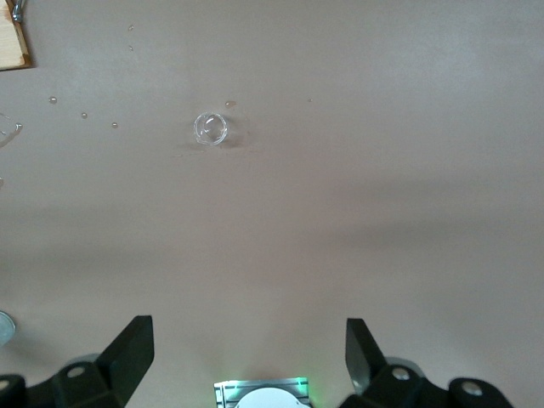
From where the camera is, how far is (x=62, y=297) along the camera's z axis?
62.4 centimetres

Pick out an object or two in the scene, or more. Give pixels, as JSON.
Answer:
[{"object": "tiny clear glass cup", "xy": [211, 129]}]

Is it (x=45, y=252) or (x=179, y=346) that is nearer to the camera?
(x=45, y=252)

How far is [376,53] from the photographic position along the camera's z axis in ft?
1.701

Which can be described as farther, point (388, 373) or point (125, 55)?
point (125, 55)

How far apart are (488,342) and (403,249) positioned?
0.962 ft

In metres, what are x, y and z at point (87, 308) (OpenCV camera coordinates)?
(-0.362, 0.199, 0.632)

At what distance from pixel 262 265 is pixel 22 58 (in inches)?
19.90

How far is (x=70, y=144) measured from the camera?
54.6cm

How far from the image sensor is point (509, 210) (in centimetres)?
59.8

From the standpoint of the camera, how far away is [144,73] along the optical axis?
0.518 m

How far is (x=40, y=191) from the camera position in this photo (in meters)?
0.567

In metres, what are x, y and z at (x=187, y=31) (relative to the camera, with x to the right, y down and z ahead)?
(-0.134, -0.269, 0.503)

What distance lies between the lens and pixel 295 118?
54.3 cm

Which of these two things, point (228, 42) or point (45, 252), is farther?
point (45, 252)

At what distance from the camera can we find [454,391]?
0.318 ft

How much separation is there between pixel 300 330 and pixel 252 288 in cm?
13.4

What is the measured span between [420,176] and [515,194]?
18.3 cm
